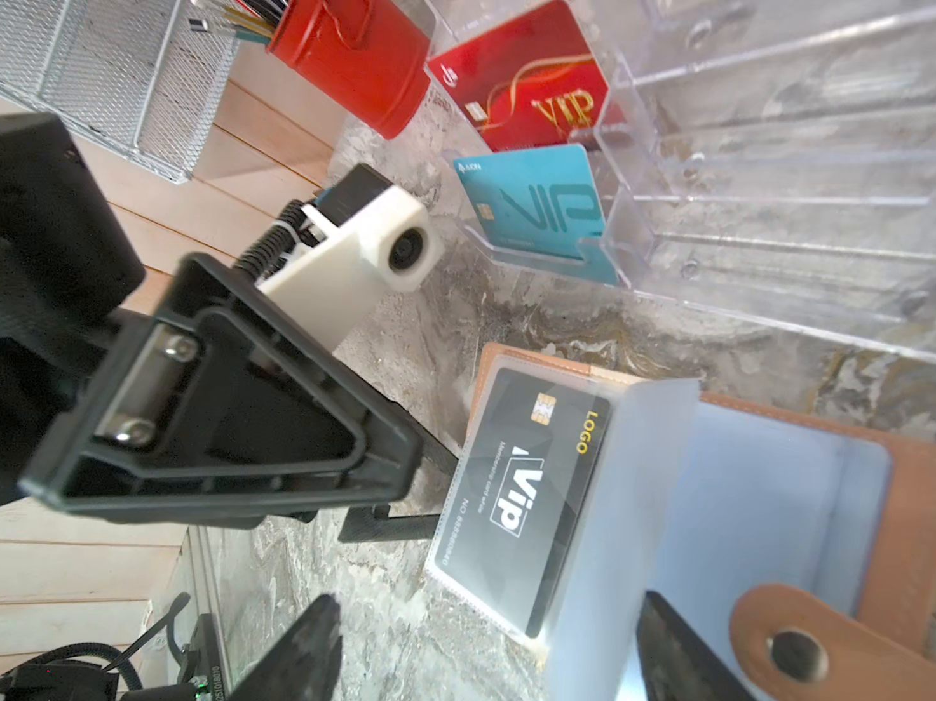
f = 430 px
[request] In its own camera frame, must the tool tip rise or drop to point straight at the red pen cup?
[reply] up
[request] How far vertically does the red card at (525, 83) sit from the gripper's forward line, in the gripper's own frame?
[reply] 109 mm up
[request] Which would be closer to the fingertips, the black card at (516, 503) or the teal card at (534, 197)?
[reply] the black card
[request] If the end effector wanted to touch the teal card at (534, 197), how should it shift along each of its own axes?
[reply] 17 mm right / 71 mm up / 129 mm forward
